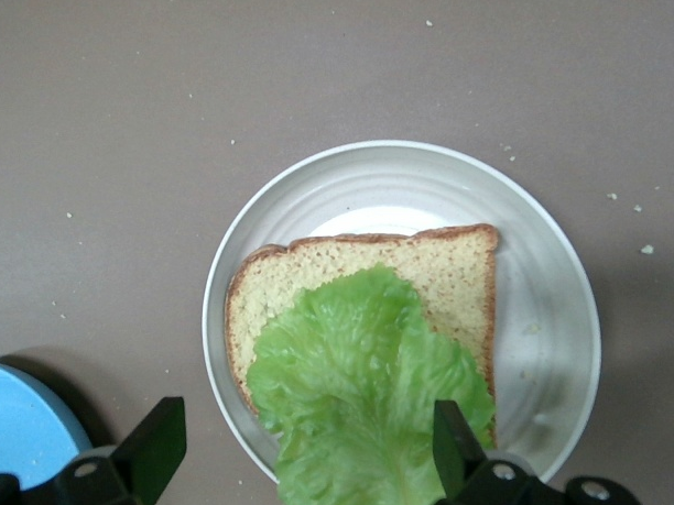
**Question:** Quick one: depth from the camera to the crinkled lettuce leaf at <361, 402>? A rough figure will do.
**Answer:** It's roughly 17 cm from the lens.

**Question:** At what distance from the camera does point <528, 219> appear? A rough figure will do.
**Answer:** About 20 cm.

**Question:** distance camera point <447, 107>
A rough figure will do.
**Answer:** 22 cm, roughly.

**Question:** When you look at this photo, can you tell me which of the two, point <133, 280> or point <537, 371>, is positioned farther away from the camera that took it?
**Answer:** Point <133, 280>, by depth.

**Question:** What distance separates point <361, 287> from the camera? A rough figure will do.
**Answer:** 19 cm.

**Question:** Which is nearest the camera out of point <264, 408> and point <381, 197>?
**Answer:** That's point <264, 408>.

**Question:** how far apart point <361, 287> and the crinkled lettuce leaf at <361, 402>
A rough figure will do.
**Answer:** Around 5 cm, point to point.

